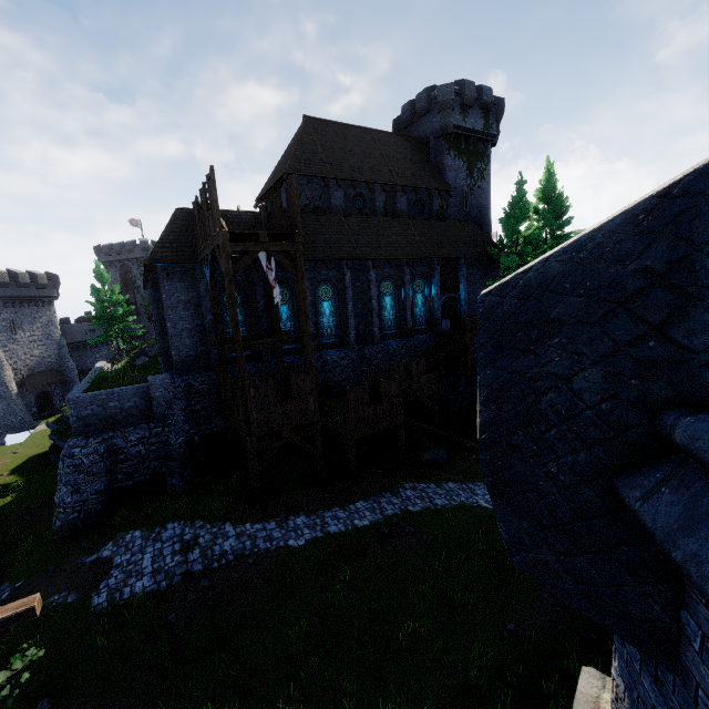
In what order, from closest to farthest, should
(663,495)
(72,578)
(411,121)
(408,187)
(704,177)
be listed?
(704,177) → (663,495) → (72,578) → (408,187) → (411,121)

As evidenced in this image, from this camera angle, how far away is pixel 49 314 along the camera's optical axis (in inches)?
1788

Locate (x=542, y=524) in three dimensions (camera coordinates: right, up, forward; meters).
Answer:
(1.11, -1.00, 2.09)

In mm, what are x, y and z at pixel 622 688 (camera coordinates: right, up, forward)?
(1621, -2024, 2148)

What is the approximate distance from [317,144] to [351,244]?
8.82 meters

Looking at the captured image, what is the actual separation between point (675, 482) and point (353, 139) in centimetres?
3272

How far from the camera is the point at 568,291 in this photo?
1765 mm

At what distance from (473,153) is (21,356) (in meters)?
53.8

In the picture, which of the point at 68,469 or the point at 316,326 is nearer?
the point at 68,469

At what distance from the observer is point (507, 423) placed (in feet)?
7.18

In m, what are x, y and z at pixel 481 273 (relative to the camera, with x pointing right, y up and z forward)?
(10.94, 7.02, 30.58)

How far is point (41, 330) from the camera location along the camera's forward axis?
44.1 metres

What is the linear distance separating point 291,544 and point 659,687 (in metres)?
12.9

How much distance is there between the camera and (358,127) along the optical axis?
29.7 m

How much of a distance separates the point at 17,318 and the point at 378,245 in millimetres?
43847

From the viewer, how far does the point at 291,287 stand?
866 inches

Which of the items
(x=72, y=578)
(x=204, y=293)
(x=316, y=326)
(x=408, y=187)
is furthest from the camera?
(x=408, y=187)

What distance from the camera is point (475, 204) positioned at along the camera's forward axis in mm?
33531

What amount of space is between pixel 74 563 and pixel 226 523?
217 inches

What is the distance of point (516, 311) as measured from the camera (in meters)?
2.03

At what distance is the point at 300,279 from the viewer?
48.9 ft

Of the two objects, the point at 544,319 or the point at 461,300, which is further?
the point at 461,300

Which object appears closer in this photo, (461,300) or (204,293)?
(204,293)
